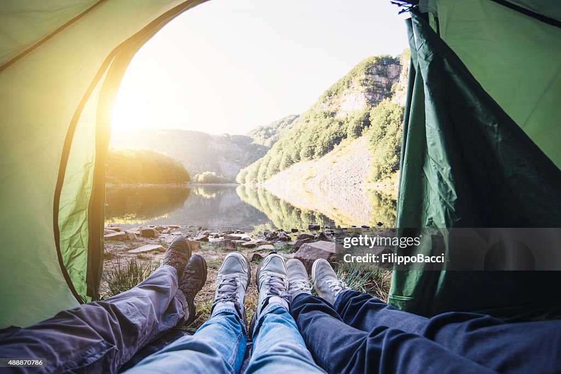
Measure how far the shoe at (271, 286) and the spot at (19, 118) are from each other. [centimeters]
roughly 68.2 cm
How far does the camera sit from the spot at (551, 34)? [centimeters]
Roughly 66.4 cm from the viewpoint.
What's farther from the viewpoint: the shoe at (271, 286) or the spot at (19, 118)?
My answer is the shoe at (271, 286).
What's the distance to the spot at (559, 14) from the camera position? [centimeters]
Depth: 64.8 cm.
